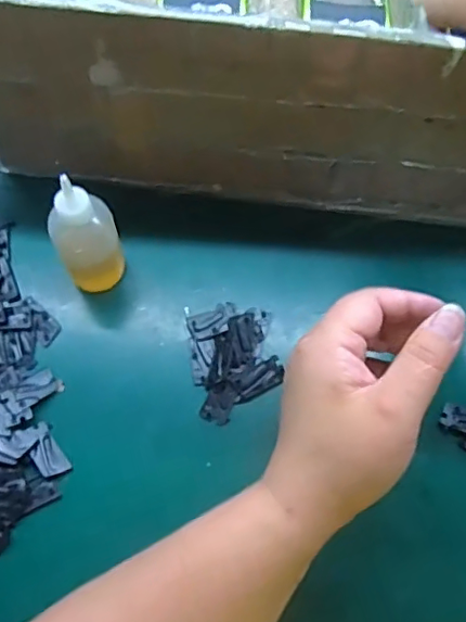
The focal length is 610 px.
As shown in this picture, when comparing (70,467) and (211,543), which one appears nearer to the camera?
(211,543)

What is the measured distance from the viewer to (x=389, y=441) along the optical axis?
0.900 feet

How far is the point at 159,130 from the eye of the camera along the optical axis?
39.9 centimetres

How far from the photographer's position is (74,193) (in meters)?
0.34

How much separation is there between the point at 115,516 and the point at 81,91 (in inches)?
9.84

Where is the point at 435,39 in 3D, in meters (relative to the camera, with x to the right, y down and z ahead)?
(0.102, -0.137, 0.301)

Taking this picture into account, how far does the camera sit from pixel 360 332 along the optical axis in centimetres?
30.4

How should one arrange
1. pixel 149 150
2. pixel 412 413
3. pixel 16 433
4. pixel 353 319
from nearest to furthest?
1. pixel 412 413
2. pixel 353 319
3. pixel 16 433
4. pixel 149 150

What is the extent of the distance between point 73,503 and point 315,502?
15.9 cm

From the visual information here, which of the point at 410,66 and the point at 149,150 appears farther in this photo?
the point at 149,150

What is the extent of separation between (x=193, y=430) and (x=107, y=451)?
0.05m

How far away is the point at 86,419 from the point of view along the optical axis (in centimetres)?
38.8

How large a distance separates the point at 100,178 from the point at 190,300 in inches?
4.43

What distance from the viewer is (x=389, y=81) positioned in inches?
12.86

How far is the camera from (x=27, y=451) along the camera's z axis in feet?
1.22

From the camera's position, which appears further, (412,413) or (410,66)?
(410,66)

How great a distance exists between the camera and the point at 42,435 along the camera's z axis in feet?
1.24

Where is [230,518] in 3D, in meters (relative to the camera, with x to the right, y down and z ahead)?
(-0.001, 0.098, 0.296)

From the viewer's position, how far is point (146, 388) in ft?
1.30

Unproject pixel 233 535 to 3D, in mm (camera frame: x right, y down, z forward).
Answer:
(0, 104, 291)

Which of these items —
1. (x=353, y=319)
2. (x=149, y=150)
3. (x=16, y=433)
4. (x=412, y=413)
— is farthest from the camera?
(x=149, y=150)

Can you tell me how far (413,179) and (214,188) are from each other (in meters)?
0.14

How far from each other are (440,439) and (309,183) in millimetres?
189
